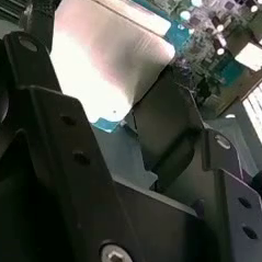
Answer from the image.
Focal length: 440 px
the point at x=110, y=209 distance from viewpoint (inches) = 3
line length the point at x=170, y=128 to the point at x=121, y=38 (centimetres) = 3
